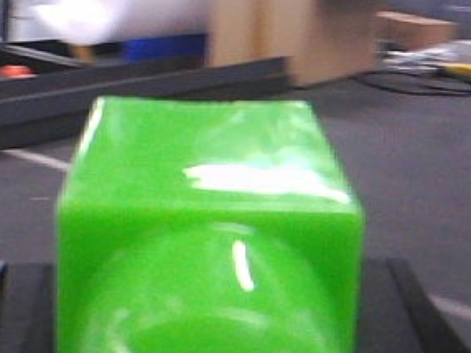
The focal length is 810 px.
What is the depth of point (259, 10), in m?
1.909
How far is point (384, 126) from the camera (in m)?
1.523
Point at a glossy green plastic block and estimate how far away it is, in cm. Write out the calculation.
Location: (208, 200)
Opposite edges: (56, 305), (358, 305)
Span in the image = 358 - 56 = 302 px
True span ≈ 3.6 cm
Distance = focal length × true span / span in the image = 810 × 3.6 / 302 = 9.7 cm
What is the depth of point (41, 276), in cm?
10.2
